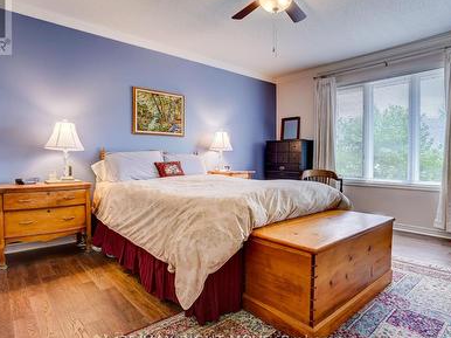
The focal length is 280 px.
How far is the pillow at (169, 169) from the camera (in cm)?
340.8
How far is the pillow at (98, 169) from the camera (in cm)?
321.5
